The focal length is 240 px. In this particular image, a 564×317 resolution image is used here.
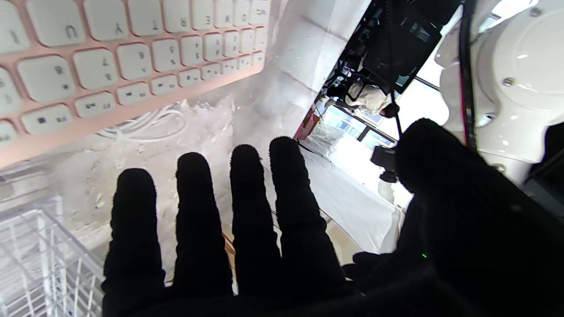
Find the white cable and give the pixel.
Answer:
[145,125]

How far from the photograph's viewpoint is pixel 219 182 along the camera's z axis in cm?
36.4

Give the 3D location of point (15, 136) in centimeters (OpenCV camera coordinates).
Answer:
(-12.3, -1.2, 11.3)

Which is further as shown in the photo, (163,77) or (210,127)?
(210,127)

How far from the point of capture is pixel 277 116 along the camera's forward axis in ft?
1.36

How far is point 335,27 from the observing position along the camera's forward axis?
0.41 meters

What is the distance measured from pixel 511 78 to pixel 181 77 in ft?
0.75

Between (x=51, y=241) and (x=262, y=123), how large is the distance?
0.28 metres

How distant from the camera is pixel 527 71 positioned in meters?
0.15

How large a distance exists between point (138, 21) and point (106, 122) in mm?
63

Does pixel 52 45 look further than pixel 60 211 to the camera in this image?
No

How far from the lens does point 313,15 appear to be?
31.6 centimetres

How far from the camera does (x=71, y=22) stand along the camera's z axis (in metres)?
0.11

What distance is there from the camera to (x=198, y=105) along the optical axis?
0.23 m

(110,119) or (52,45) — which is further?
(110,119)

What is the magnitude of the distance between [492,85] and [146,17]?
8.98 inches

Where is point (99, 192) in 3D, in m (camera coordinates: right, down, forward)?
(-0.133, 0.024, 0.184)

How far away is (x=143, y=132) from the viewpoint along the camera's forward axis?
19.0 cm
